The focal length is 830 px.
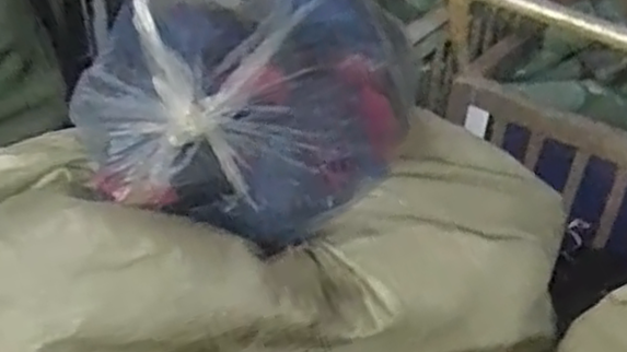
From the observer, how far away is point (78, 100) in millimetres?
995

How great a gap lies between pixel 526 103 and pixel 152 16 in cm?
60.7

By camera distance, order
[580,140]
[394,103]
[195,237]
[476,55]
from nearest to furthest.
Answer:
[195,237] → [394,103] → [580,140] → [476,55]

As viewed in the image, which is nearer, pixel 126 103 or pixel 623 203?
pixel 126 103

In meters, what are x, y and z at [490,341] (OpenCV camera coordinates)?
(0.214, 0.201, 0.998)

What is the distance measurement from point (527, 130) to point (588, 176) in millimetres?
111

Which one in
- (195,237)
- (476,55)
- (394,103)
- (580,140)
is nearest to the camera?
(195,237)

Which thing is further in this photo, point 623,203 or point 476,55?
point 476,55

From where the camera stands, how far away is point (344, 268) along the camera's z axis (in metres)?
0.893

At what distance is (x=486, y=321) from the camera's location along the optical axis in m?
1.001

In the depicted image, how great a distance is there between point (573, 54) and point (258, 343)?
0.832 m

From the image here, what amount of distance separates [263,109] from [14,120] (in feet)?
1.855

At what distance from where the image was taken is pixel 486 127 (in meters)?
1.288

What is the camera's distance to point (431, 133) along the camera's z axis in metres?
1.210

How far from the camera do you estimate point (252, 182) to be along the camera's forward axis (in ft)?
2.851

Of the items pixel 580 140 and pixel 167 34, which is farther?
pixel 580 140

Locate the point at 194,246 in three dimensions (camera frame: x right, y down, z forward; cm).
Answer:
(-11.5, 6.8, 80.1)

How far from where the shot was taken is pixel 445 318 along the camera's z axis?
36.32 inches

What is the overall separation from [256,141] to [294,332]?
0.662 feet

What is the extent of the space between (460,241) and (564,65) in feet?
1.716

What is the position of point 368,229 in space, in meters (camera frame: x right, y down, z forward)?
(0.064, 0.062, 0.972)

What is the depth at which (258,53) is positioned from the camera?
89.3cm

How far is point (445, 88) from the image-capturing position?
1.313 m
